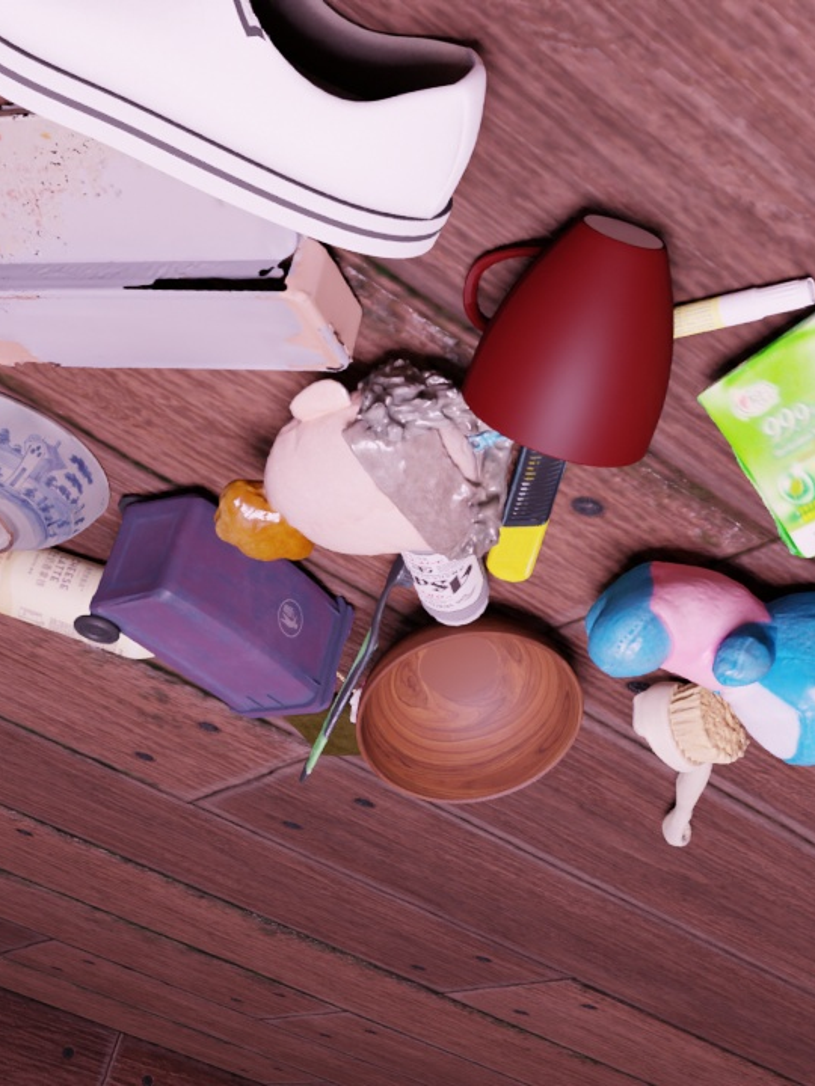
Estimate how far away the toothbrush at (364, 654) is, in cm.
88.4
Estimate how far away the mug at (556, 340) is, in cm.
60.0
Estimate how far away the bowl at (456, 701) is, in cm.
91.2
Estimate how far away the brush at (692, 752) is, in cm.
99.5
